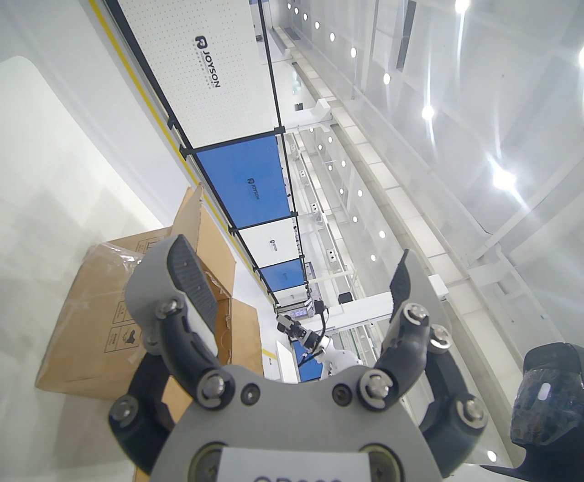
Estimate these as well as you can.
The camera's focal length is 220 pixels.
Input: How far is the surface at (325, 256) from where the picture was taken? Answer in a sentence.
Output: The surface at (325, 256) sits 688 cm from the camera.
Input: Is it the surface at (66, 189) or the surface at (476, 216) that's farther from the camera? Answer in a sentence.
Output: Comparing how far the surface at (66, 189) and the surface at (476, 216) are from the camera, the farther is the surface at (476, 216).
Input: Estimate depth: the surface at (57, 209). Answer in a sentence.
Output: From where the picture was taken, the surface at (57, 209) is about 34 cm away.
